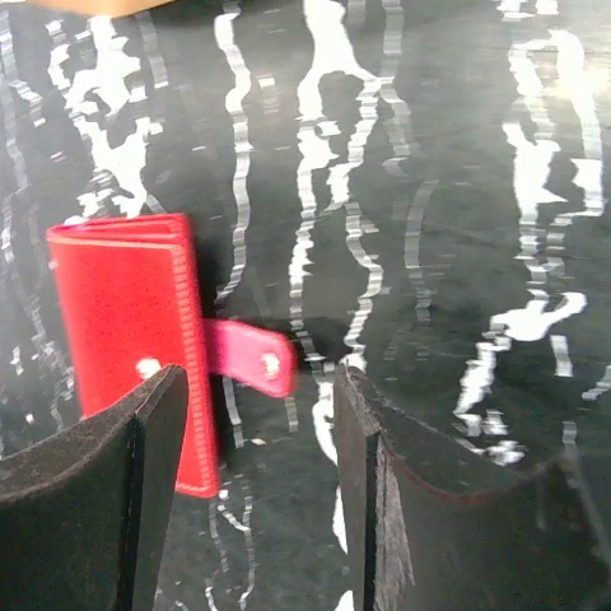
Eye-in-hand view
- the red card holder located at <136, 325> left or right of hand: left
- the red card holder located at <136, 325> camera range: 210 mm
